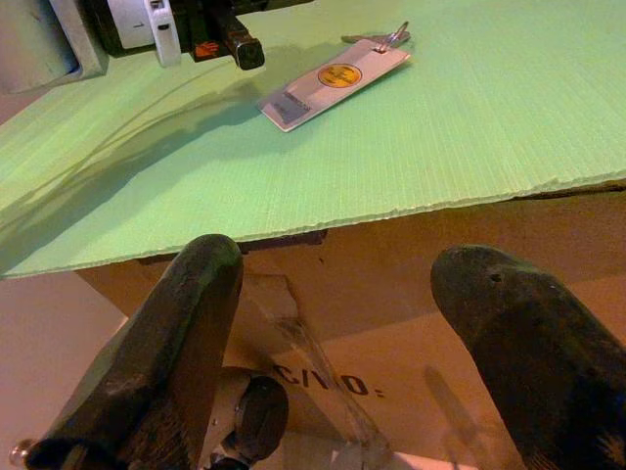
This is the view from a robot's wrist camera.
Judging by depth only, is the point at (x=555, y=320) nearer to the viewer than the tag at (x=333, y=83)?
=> Yes.
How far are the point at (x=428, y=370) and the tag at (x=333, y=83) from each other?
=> About 25 cm apart.
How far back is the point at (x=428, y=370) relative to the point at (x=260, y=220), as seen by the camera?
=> It's 17 cm deeper.
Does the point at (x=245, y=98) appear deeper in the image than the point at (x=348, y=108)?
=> Yes.
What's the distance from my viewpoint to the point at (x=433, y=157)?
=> The point at (x=433, y=157) sits about 16 cm away.
